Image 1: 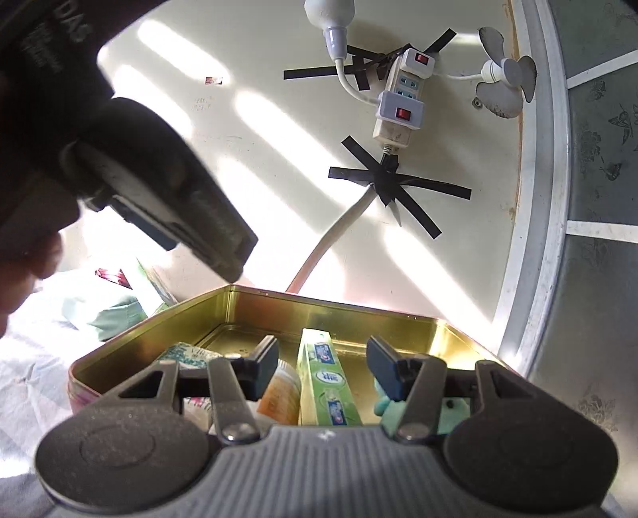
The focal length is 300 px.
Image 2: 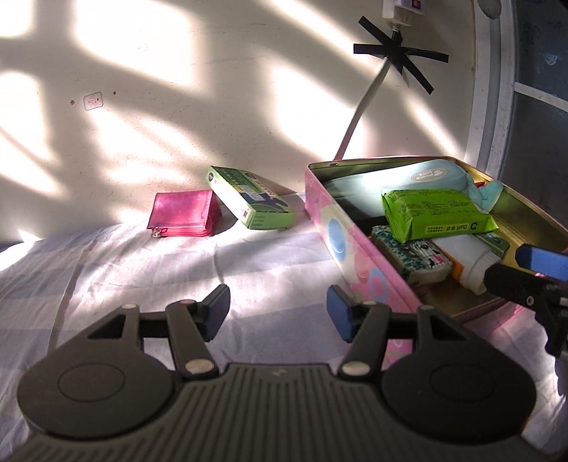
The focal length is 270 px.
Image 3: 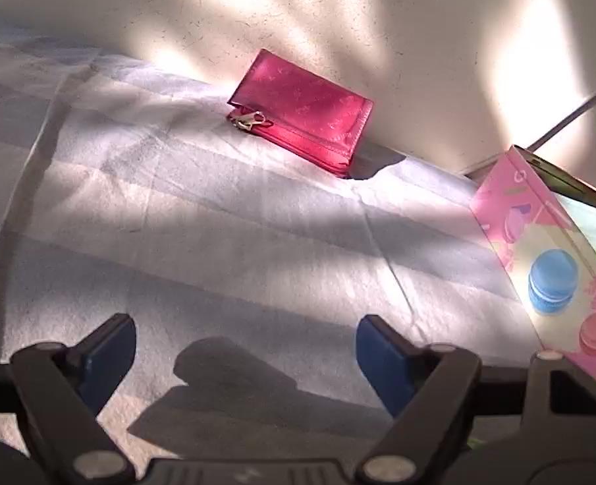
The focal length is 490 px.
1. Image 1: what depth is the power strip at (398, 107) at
~0.347 m
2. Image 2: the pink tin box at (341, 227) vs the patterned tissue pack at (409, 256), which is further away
The pink tin box
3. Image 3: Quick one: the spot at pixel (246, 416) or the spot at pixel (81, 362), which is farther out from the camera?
The spot at pixel (246, 416)
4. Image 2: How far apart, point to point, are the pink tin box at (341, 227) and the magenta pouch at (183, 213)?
~0.219 m
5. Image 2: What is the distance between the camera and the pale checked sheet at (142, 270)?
~0.294 m
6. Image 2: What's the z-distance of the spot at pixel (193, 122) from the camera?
~0.359 m
